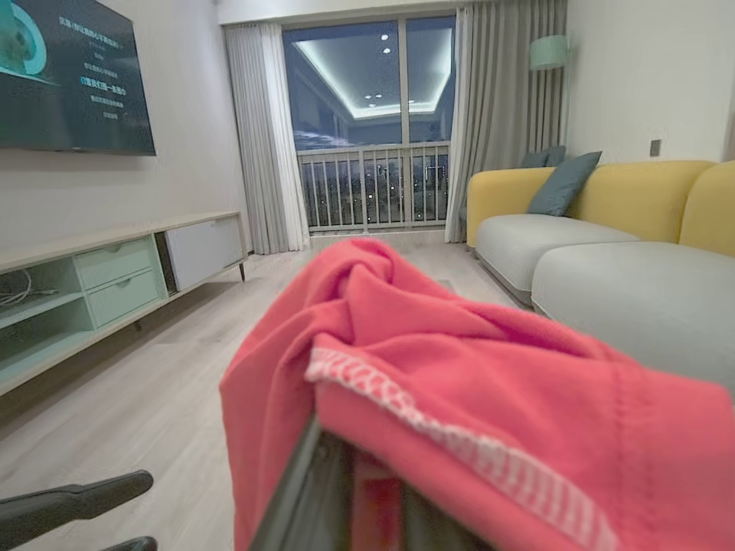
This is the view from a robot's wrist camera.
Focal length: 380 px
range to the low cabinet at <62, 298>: 1.37 m
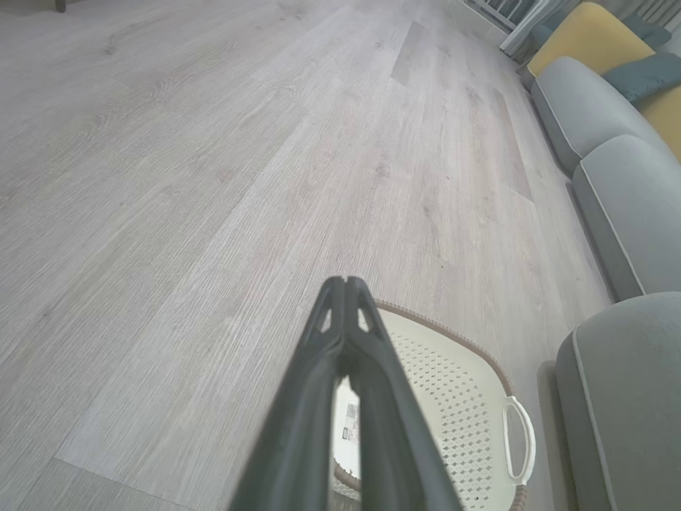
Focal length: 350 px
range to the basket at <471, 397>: 0.56 m
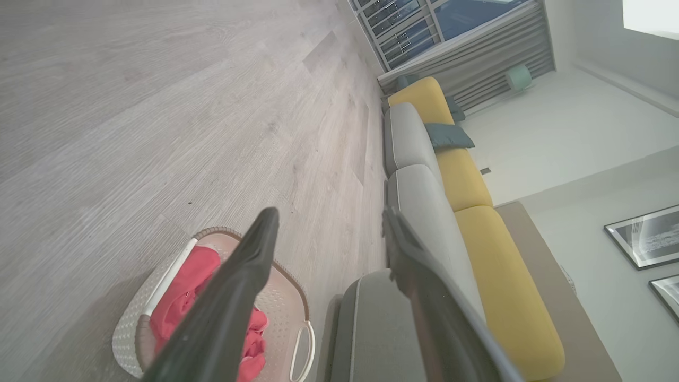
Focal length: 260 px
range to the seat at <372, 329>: 0.70 m
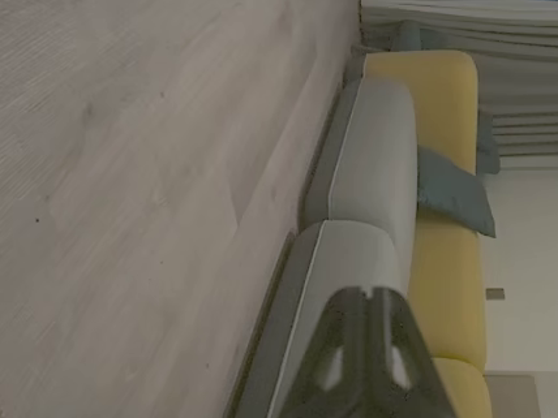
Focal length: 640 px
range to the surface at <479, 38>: 3.93 m
